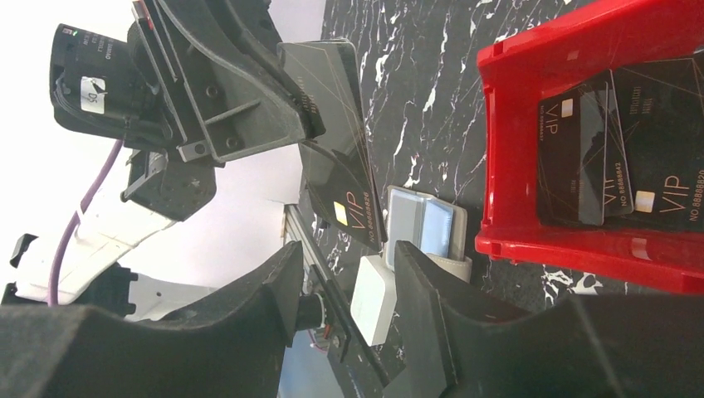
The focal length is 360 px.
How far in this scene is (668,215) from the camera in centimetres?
18.4

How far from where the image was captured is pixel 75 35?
23.0 centimetres

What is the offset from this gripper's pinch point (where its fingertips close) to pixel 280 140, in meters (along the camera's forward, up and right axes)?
(0.022, 0.049, -0.033)

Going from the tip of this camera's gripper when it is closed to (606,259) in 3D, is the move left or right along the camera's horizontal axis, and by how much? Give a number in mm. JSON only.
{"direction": "right", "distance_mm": 109}

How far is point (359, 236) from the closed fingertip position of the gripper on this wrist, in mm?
17

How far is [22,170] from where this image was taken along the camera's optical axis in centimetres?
64.7

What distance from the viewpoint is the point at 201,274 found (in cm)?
92.1

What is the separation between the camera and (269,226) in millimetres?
921

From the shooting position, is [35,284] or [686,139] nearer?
[686,139]

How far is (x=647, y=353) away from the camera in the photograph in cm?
3.1

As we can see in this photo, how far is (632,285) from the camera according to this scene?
0.692 feet

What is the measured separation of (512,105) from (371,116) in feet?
0.884

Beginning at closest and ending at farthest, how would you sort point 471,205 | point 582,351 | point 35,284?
point 582,351 < point 471,205 < point 35,284

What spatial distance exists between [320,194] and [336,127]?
4.5cm

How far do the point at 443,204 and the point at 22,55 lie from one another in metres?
0.703

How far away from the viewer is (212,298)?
3.35 inches

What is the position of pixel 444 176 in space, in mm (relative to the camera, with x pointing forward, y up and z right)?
(363, 27, 93)

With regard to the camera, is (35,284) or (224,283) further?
(224,283)

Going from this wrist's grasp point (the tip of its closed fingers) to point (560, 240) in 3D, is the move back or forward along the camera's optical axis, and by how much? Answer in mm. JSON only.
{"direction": "forward", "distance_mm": 39}

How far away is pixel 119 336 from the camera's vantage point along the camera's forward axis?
0.036 meters

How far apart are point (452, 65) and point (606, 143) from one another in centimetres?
18.0

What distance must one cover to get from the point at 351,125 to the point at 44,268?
386 millimetres

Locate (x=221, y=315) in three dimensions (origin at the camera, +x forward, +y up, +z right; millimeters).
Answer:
(70, -22, -26)

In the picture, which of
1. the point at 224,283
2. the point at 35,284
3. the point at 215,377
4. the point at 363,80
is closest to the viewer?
the point at 215,377

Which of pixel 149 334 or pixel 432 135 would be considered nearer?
pixel 149 334

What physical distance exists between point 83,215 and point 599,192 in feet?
1.399

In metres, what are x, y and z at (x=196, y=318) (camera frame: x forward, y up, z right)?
(0.067, -0.022, -0.029)
